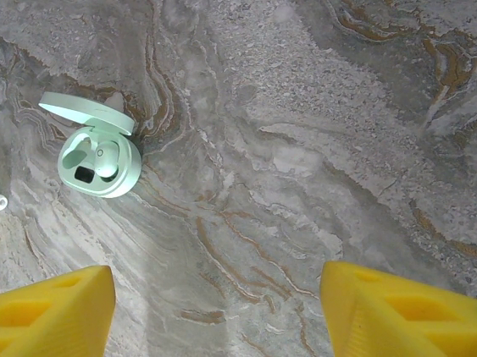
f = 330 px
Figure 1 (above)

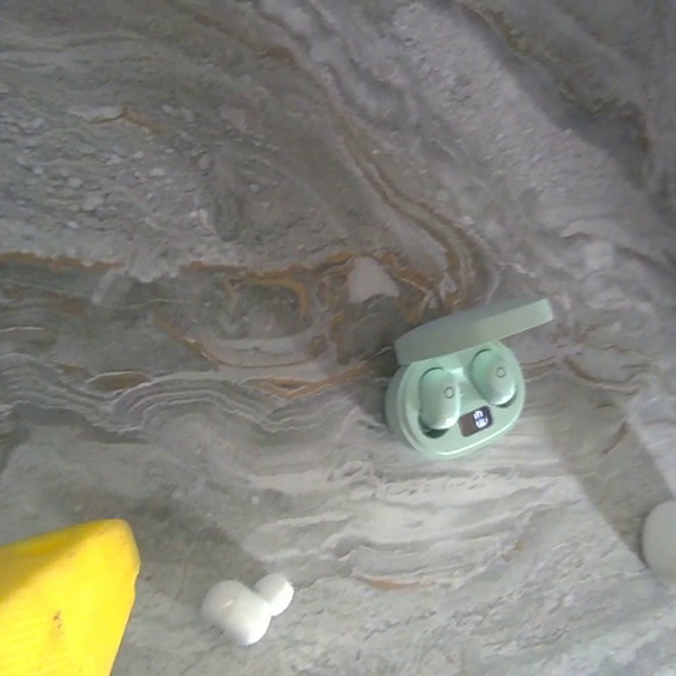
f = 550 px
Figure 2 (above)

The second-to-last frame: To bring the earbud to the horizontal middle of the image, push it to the right.
